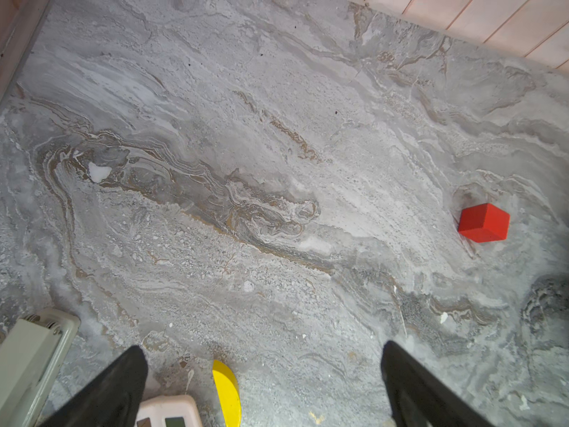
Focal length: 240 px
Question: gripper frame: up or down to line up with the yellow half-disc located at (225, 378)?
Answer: down

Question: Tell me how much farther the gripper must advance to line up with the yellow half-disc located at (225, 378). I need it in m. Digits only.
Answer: 0.054

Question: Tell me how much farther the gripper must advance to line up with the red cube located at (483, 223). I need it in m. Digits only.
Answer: 0.161

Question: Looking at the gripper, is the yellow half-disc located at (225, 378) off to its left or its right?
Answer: left

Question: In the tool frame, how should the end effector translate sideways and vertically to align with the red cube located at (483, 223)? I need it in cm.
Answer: right: 23.4, then down: 3.1

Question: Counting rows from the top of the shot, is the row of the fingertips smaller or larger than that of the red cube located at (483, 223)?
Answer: larger

